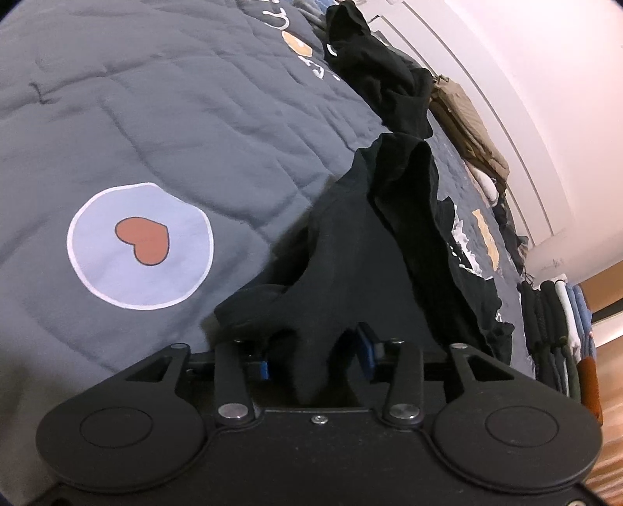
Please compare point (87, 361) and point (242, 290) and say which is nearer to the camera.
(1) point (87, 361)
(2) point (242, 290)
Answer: 1
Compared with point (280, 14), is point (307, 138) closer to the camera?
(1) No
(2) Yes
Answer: 2
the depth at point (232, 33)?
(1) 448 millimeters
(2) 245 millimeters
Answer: 2
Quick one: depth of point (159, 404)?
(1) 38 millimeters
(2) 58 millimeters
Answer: 2
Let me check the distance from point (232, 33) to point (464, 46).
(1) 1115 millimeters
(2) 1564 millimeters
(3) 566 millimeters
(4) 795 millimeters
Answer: 2
